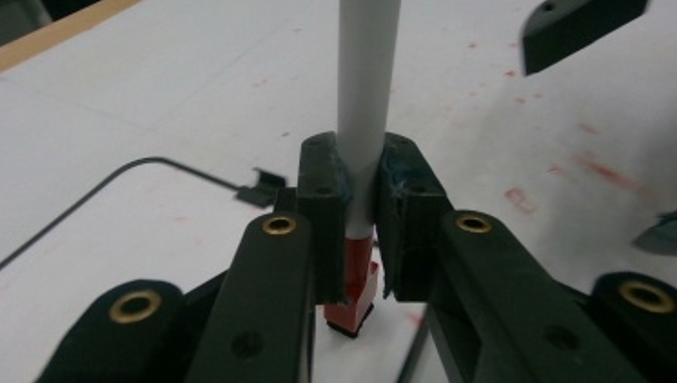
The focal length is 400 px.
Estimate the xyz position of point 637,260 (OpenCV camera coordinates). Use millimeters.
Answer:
(112, 26, 147)

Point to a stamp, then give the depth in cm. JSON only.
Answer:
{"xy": [363, 84], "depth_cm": 8.1}

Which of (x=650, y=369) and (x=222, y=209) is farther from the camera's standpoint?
(x=222, y=209)

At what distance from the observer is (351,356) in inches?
4.91

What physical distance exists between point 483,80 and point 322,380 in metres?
0.192

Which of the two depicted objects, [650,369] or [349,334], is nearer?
[650,369]

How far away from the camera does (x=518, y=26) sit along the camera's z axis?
281 mm

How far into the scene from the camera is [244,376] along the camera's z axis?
0.044 meters

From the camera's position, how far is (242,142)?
0.208 metres

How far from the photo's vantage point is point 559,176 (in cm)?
17.8

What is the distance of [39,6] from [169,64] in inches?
57.87

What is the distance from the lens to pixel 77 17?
37.5cm

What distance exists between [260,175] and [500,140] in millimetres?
119

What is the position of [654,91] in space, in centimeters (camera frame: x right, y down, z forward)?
(17.5, -5.5, 21.9)

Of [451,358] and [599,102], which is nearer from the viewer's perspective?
[451,358]

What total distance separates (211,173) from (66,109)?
122mm

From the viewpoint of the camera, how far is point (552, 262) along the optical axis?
149 millimetres

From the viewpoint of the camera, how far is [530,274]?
6.1 centimetres
